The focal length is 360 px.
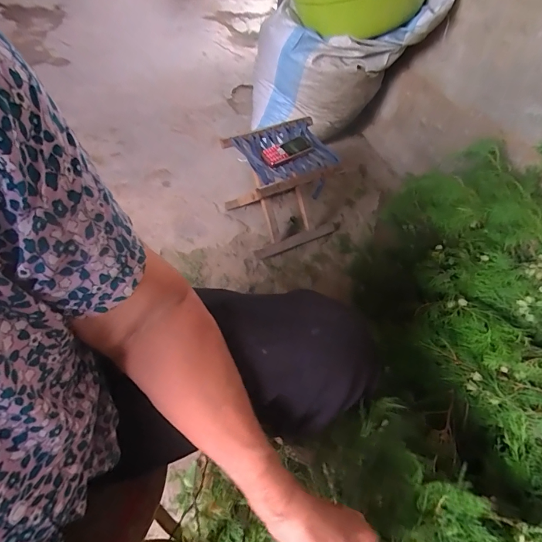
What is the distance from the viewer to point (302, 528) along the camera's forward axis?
284mm

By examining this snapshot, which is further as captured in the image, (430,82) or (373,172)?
(373,172)

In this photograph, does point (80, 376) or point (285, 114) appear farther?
point (285, 114)

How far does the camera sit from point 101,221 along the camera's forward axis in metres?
0.237

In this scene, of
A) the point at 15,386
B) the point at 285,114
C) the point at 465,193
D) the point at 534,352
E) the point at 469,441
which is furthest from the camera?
the point at 285,114

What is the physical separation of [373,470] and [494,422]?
295mm

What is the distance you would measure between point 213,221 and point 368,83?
638mm

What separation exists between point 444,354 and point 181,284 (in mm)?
552

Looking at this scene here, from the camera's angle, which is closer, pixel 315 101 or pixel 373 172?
pixel 315 101

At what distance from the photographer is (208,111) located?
139.0cm

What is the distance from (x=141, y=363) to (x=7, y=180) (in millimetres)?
174

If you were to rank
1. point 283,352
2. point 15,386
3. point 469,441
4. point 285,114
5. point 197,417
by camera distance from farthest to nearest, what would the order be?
point 285,114 → point 469,441 → point 283,352 → point 197,417 → point 15,386

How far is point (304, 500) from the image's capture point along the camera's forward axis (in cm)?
29.7

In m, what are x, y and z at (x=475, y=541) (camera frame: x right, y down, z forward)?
(0.243, 0.322, 0.433)

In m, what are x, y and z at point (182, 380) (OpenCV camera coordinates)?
(-0.073, 0.091, 0.300)

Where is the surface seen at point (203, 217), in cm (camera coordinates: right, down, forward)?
(-19.3, -15.3, 104.7)

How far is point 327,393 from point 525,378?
444 millimetres

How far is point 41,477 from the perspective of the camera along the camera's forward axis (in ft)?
0.853

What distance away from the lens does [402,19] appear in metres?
0.988

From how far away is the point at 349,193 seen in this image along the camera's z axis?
1.159m

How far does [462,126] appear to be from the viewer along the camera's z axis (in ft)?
3.368

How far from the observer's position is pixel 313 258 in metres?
1.008

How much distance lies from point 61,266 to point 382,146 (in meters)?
1.289
